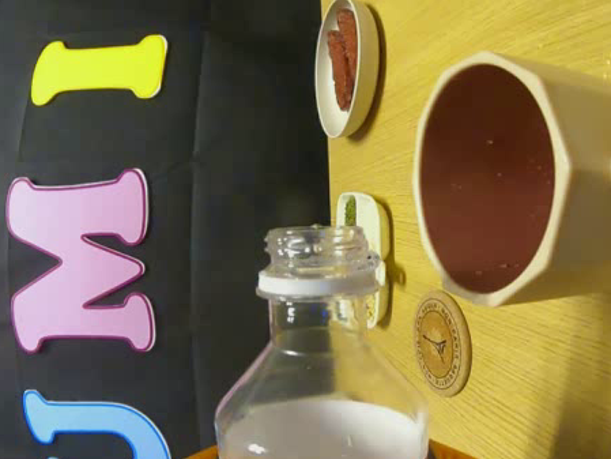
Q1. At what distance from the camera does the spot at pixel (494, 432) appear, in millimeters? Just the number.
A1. 300

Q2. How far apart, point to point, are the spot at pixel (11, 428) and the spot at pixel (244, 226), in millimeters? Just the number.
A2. 672

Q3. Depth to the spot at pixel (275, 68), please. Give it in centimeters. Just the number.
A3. 83.2

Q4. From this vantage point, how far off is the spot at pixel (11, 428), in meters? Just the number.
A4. 0.665

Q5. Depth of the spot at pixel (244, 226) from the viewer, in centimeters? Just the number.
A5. 78.3

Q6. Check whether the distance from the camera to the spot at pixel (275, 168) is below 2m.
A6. yes

